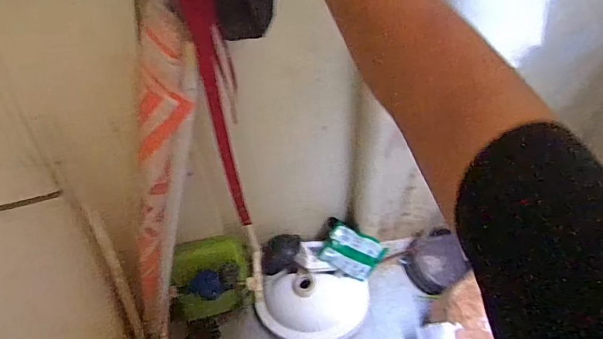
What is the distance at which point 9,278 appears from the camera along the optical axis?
80.0 centimetres

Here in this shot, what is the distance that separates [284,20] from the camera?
131.9cm

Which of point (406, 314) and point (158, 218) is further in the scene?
point (406, 314)

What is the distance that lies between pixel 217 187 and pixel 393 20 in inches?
41.00

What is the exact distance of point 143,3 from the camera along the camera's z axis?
2.291 ft

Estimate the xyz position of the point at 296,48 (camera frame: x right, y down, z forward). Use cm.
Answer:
(-1.7, -38.0, 134.1)

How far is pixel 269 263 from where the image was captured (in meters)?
1.57

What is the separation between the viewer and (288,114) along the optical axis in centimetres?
149.2

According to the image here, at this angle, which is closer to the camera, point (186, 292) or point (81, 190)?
point (81, 190)

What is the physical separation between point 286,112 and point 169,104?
2.388 ft

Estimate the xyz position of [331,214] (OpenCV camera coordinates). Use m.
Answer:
(0.103, 0.159, 1.595)

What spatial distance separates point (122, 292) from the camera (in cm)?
125.1

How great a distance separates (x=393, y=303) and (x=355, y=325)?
0.552ft

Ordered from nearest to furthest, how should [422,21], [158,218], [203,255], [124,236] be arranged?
[422,21], [158,218], [124,236], [203,255]

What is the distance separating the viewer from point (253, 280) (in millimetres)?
1476

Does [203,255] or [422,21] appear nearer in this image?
[422,21]

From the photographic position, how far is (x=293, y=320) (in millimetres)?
1564

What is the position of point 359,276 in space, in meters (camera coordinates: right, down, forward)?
(0.196, 0.372, 1.561)

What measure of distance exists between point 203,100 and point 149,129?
0.13 m

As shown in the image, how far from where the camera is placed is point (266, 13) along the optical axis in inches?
28.98

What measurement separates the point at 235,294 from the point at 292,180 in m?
0.45

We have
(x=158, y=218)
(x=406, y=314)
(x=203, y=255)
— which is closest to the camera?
(x=158, y=218)

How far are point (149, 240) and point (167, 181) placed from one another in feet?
0.70
